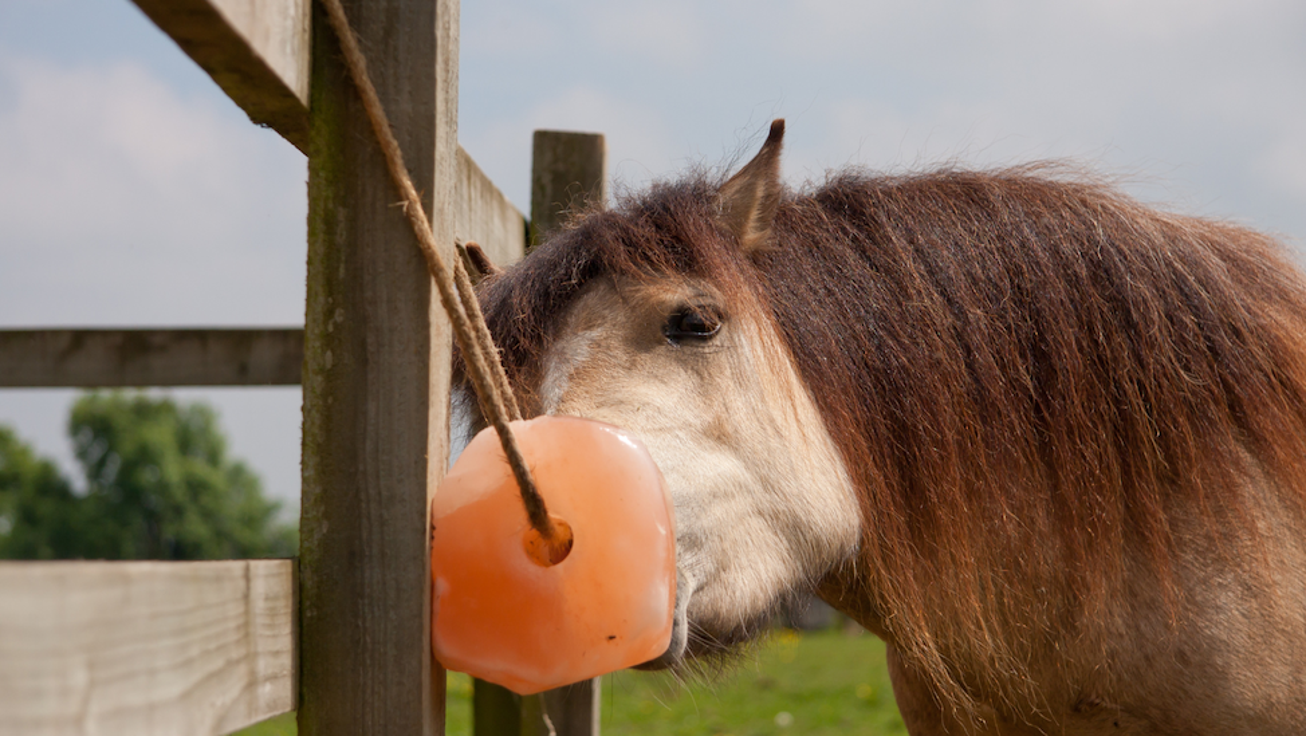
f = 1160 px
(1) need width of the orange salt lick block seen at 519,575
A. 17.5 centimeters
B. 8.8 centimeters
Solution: A.
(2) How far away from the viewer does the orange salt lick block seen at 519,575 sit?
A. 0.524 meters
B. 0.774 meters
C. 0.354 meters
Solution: B.
